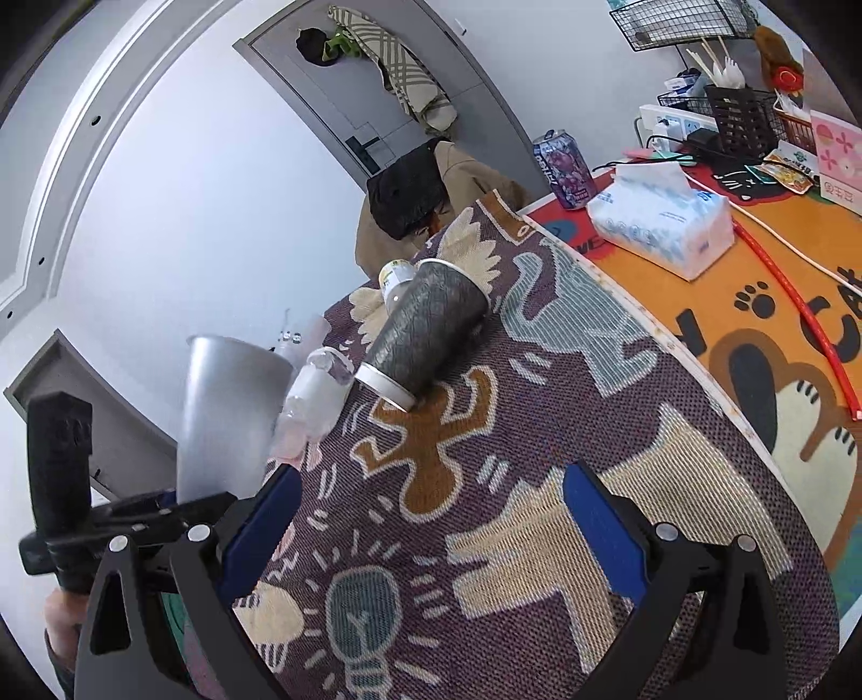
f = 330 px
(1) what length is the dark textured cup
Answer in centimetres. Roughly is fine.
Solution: It measures roughly 13 centimetres.
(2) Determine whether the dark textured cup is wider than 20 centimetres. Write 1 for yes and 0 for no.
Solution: 0
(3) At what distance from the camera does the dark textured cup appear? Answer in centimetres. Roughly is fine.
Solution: It's about 29 centimetres away.
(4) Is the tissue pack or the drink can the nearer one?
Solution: That's the tissue pack.
